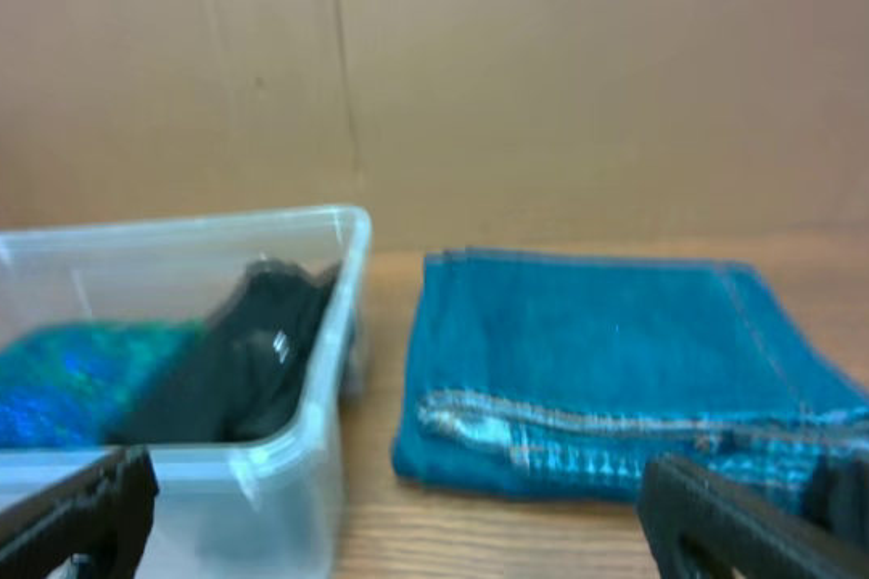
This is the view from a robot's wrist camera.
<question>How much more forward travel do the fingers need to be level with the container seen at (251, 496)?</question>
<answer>10.6 cm</answer>
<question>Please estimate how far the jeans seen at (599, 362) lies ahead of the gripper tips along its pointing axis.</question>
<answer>24.9 cm</answer>
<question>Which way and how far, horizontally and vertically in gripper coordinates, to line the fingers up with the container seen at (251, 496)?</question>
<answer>left 6.7 cm / down 11.6 cm</answer>
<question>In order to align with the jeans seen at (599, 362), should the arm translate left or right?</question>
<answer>right</answer>
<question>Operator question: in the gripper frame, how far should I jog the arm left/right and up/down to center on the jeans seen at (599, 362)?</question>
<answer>right 14.5 cm / down 13.5 cm</answer>
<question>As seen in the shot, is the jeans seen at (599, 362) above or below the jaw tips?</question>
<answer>above</answer>
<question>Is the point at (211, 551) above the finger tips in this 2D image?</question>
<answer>no</answer>
